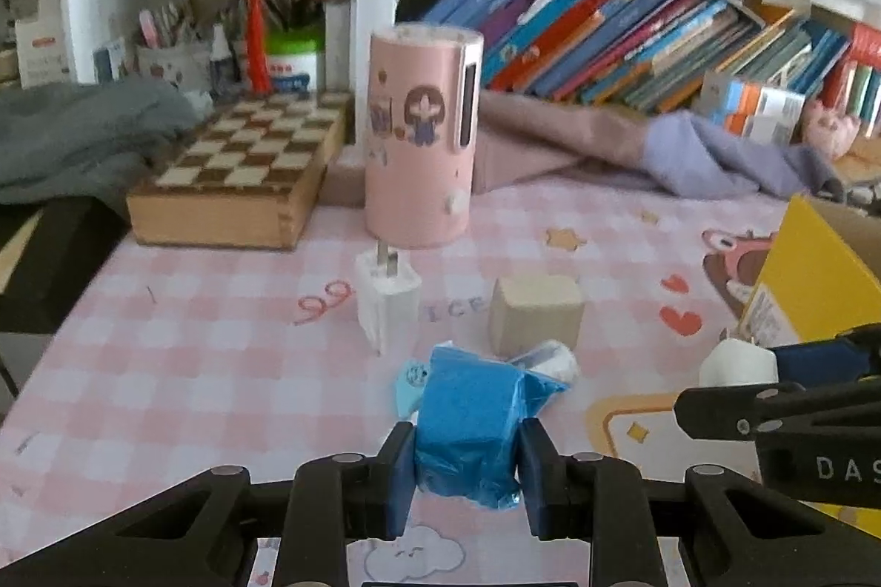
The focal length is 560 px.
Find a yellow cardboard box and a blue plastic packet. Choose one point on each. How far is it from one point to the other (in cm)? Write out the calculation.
Yellow cardboard box: at (827, 263), depth ≈ 28.3 cm
Blue plastic packet: at (467, 434), depth ≈ 14.1 cm
Difference in the image plane ≈ 22.1 cm
Depth difference = 28.3 - 14.1 = 14.2 cm
Total distance = sqrt(difference in the image plane^2 + depth difference^2) = sqrt(22.1^2 + 14.2^2) = 26.3 cm
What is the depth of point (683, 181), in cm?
55.6
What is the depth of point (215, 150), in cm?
44.9
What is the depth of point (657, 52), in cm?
62.8
